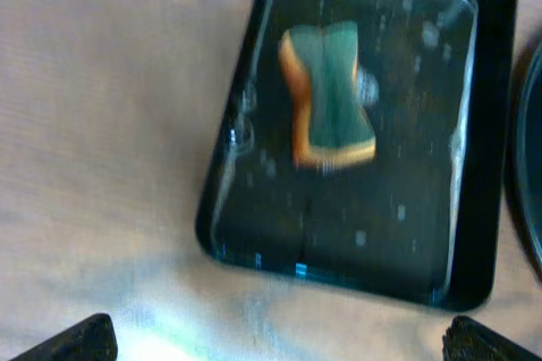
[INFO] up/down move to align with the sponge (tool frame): up 0.4cm
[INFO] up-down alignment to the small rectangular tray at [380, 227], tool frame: down 5.7cm
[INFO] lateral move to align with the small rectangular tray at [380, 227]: right 7.1cm
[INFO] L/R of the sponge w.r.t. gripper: right
